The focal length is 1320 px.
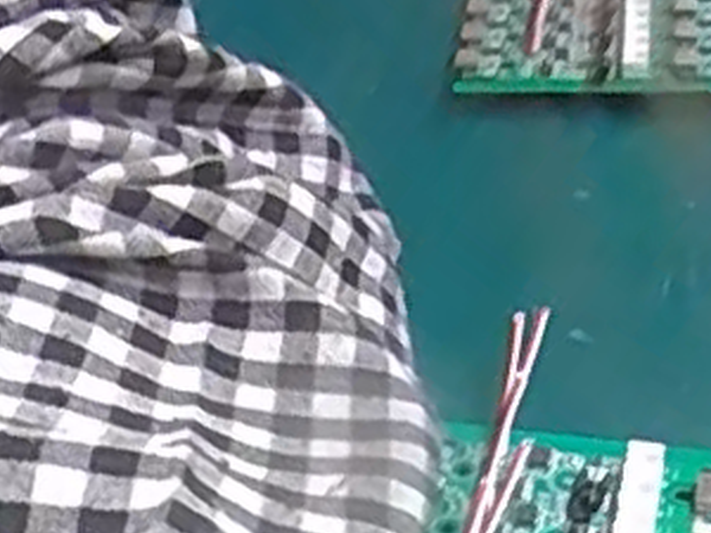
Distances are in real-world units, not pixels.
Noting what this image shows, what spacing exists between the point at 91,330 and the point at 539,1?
23.8 cm

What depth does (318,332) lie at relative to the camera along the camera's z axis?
0.226m

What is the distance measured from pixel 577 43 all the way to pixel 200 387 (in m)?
0.216

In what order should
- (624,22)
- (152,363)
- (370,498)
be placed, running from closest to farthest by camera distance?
(370,498)
(152,363)
(624,22)

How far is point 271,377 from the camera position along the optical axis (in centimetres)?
22.4

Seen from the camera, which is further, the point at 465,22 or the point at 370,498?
the point at 465,22

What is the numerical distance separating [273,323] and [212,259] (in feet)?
0.050

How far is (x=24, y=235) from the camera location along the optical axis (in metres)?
0.224

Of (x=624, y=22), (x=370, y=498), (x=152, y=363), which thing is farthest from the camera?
(x=624, y=22)

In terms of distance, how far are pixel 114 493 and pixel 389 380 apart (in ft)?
0.204

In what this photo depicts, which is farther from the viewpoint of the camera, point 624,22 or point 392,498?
point 624,22

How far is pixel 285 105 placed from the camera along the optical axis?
0.294 m

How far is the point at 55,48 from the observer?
25.0cm

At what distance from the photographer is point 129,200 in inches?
9.34

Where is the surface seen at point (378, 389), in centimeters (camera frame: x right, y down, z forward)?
(0.4, 2.1, 22.3)

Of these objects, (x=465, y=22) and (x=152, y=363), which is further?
(x=465, y=22)

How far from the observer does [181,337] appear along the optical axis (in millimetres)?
227

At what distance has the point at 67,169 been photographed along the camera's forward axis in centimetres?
24.3

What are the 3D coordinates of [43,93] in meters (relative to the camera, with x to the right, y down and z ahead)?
(-0.059, -0.033, 0.256)

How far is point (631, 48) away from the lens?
37.8 cm

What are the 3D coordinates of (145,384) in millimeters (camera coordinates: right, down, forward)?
(-34, 19, 213)

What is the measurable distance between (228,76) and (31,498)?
0.124 meters

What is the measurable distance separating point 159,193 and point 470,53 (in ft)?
0.582
